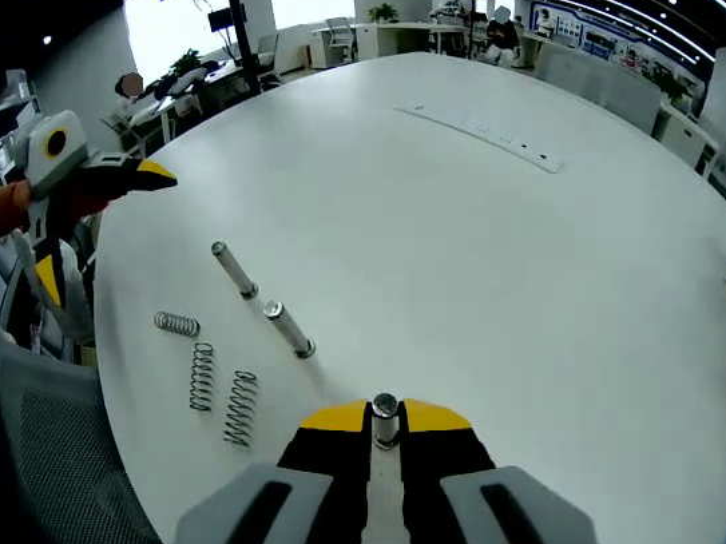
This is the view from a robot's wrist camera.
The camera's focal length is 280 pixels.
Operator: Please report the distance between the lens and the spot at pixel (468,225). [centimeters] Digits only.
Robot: 24.9
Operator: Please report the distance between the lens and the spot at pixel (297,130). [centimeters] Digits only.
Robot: 42.5
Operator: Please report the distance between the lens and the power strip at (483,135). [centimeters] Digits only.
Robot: 35.7
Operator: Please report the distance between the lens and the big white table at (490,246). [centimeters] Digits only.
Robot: 23.1
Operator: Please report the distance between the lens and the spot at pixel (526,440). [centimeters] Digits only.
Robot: 13.4
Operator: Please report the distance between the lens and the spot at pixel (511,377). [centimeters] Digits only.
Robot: 16.2
